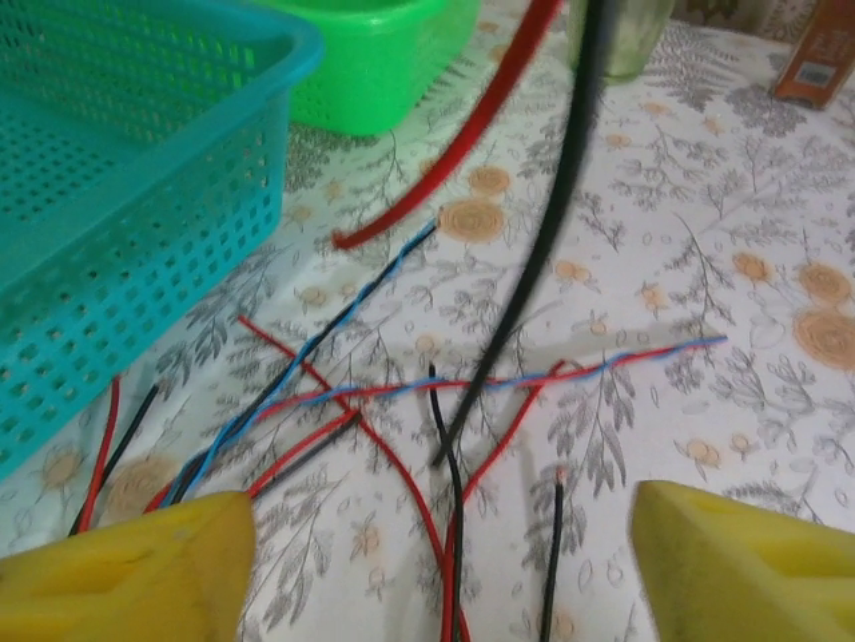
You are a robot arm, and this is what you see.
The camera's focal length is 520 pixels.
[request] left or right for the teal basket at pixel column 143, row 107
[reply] Going by the photo, left.
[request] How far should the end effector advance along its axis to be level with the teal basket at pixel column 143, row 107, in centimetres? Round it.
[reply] About 27 cm, forward only.
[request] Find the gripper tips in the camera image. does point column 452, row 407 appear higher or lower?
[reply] Point column 452, row 407 is higher in the camera image.
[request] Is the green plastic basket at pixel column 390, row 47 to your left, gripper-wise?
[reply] yes
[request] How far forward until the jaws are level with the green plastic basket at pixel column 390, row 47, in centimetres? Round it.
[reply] 26 cm more.
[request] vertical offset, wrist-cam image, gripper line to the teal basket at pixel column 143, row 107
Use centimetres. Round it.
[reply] Moving 5 cm up aligns it.
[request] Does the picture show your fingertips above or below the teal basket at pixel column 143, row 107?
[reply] In the picture, the fingertips are below the teal basket at pixel column 143, row 107.
